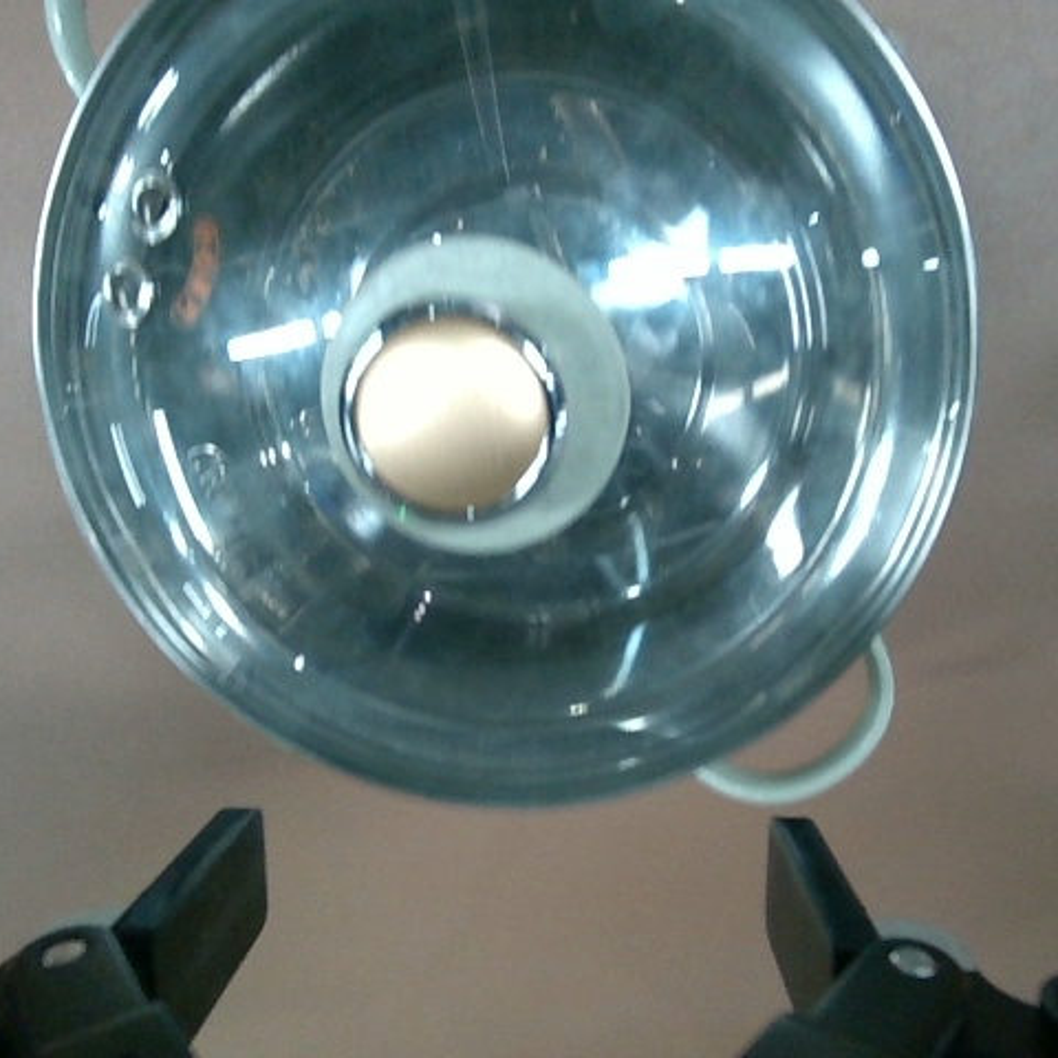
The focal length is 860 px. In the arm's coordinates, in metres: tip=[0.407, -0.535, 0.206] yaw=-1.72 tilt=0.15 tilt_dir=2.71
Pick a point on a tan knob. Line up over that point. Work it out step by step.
Tan knob: at (448, 397)
Where the gripper would land: (548, 683)
Offset right in the image: about -0.012 m
Offset up in the image: about 0.087 m
Image right, in the arm's axes = (cos(yaw), sin(yaw)) = (cos(-1.72), sin(-1.72)) = (-0.149, -0.989)
Image up, in the arm's axes = (-sin(yaw), cos(yaw)) = (0.989, -0.149)
Move = offset right * image right + offset up * image up = -0.012 * (-0.149, -0.989) + 0.087 * (0.989, -0.149) = (0.088, -0.001) m
Target = tip + move = (0.407, -0.535) + (0.088, -0.001) = (0.495, -0.536) m
Distance to move = sqrt(0.088^2 + (-0.001)^2) = 0.088 m
Lined up already (within 0.02 m)? 0.088 >= 0.02, so no
